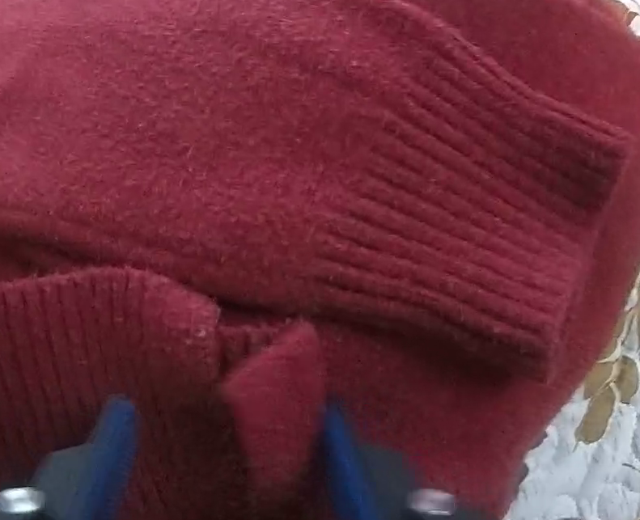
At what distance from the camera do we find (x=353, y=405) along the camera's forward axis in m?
0.126

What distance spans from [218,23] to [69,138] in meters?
0.065

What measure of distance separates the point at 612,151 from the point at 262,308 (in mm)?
111

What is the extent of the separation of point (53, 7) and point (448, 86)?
0.580 ft

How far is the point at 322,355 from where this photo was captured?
12.4 cm

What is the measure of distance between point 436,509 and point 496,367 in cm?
5.7

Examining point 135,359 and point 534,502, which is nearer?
point 135,359

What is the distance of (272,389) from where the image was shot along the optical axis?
0.355ft

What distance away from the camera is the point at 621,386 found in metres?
0.175

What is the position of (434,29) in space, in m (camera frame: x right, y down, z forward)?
(0.038, -0.070, 0.139)

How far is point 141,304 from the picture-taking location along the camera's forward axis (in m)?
0.114

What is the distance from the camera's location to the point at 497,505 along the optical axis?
0.125 m

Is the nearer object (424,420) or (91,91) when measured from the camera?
(424,420)

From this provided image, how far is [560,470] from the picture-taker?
0.163m

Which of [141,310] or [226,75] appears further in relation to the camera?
[226,75]

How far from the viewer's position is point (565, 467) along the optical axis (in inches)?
6.46

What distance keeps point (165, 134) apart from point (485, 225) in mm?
98

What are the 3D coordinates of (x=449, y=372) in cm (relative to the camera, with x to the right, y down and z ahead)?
(3.5, 2.9, 12.7)

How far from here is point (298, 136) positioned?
13.9 cm

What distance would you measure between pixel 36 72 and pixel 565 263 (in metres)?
0.201

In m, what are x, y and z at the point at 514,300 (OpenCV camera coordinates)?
(0.051, 0.010, 0.121)
